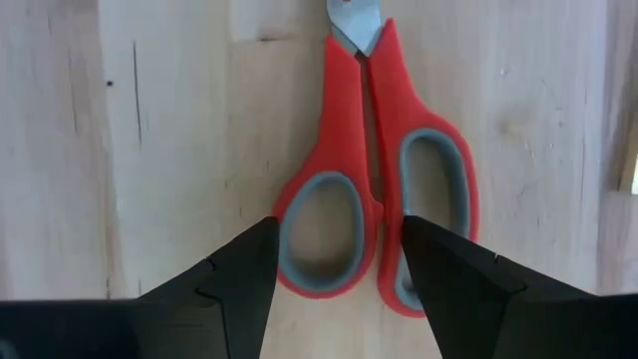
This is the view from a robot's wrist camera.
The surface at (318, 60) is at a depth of ten centimetres.
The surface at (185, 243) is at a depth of eleven centimetres.
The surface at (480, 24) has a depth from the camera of ten centimetres.
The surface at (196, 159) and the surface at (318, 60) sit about five centimetres from each other.
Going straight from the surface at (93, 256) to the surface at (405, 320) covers eleven centimetres.
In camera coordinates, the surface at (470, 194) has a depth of ten centimetres.
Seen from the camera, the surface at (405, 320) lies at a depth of eleven centimetres.
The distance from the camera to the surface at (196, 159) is eleven centimetres.
